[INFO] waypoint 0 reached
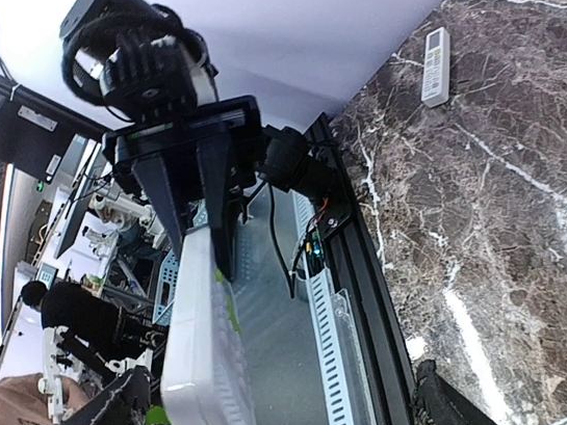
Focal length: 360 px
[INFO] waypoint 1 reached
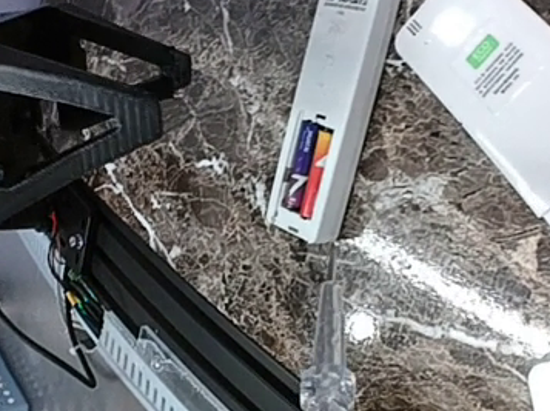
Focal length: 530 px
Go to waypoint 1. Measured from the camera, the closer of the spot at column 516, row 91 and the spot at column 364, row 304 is the spot at column 516, row 91.
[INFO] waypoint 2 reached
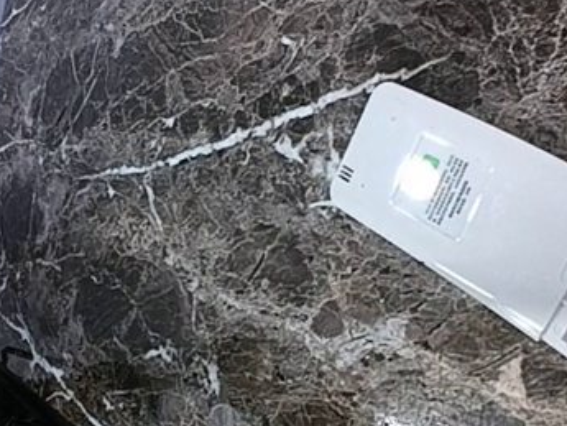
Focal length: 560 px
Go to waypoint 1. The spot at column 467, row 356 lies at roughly 22.0 centimeters from the camera.
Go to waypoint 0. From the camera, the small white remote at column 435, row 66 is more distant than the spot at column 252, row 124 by 23.1 centimeters.
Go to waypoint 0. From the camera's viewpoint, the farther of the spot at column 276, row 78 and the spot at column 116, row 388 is the spot at column 276, row 78.
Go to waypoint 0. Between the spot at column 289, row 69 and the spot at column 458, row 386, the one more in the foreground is the spot at column 458, row 386.
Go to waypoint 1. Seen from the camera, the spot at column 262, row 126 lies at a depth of 30.2 centimeters.
